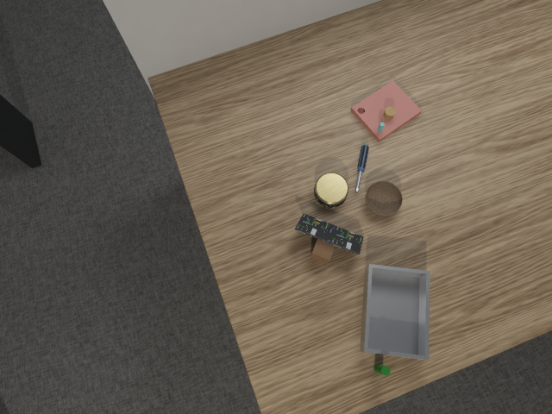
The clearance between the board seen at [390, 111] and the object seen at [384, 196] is 121 millimetres.
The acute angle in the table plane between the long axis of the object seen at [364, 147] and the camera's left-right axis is 76°.
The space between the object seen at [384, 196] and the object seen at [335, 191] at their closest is 43 millimetres.
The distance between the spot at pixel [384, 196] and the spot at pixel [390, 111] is 227 millimetres.
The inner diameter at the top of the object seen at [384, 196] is 88 millimetres.
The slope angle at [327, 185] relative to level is 0°.
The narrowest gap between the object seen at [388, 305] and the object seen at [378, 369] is 22 millimetres.
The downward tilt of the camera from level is 72°.
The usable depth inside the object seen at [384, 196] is 25 millimetres.
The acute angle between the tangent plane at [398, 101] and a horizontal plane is 0°.
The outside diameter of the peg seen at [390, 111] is 27 millimetres.
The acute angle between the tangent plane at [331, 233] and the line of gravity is 45°.
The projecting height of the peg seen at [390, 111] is 22 millimetres.
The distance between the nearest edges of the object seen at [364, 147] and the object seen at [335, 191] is 18 millimetres.
